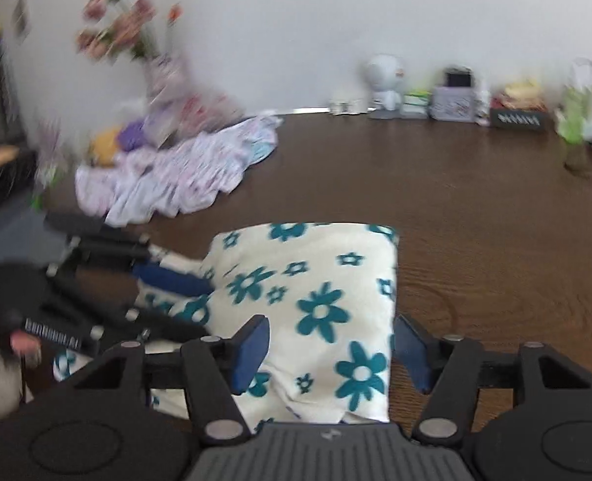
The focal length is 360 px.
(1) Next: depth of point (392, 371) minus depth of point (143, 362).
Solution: approx. 5.1 inches
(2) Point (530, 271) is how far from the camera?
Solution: approx. 9.8 inches
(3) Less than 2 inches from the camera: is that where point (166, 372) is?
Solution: nope
